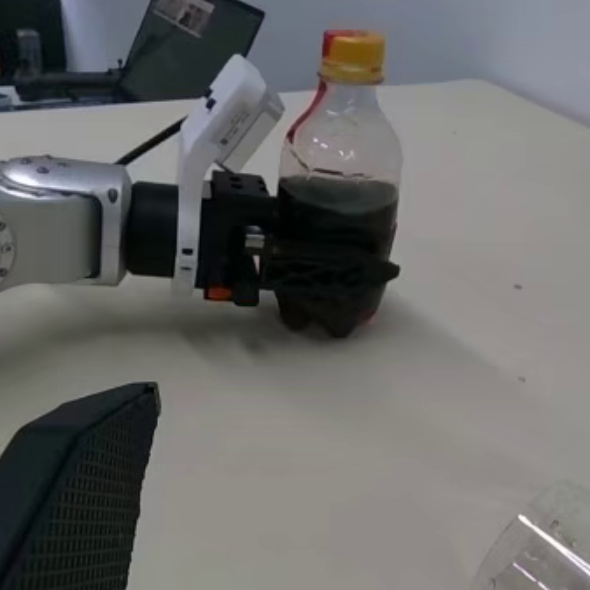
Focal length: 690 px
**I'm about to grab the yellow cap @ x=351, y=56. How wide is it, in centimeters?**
3.0cm

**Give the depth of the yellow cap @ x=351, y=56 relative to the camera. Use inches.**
12.9in

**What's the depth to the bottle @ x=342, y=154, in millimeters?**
343mm

